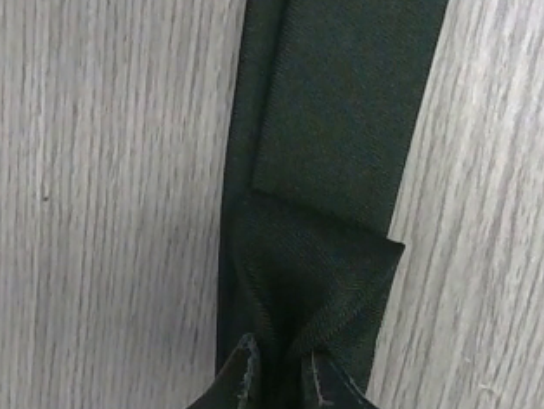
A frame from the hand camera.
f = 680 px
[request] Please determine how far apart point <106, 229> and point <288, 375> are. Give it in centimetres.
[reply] 5.9
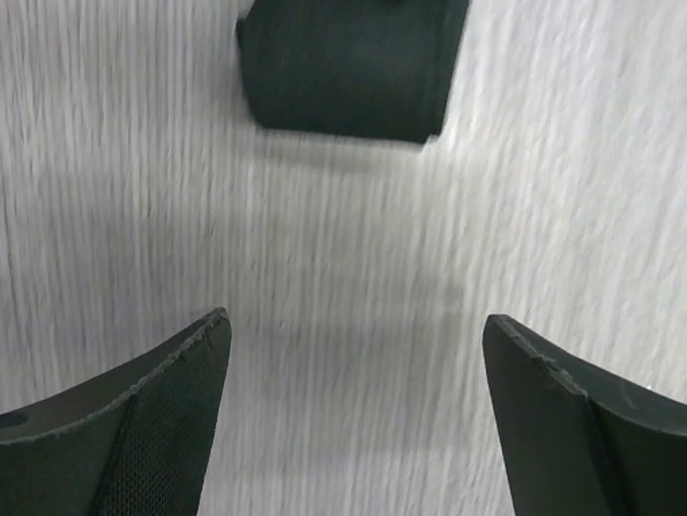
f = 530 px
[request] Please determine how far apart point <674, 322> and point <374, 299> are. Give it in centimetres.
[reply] 10.6
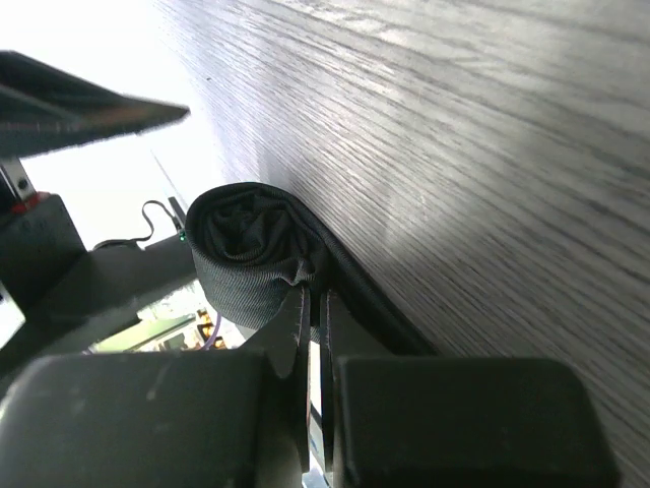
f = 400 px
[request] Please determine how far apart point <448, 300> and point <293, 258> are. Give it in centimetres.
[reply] 6.2
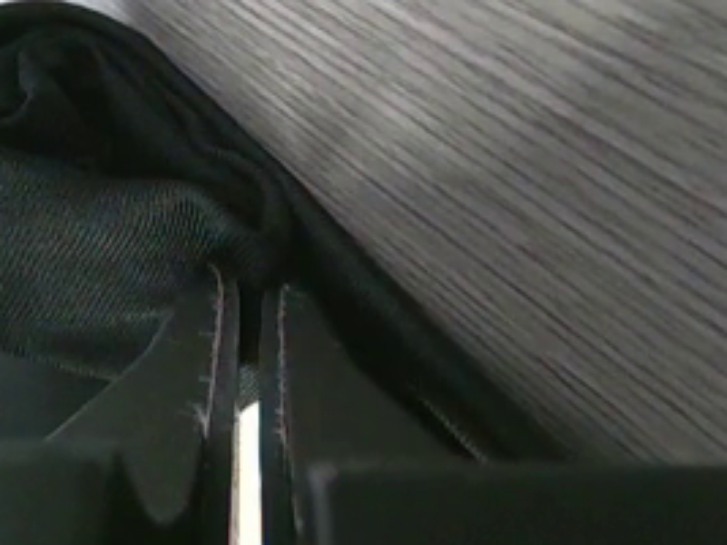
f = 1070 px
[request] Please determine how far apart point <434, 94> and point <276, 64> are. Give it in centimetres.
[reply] 3.0
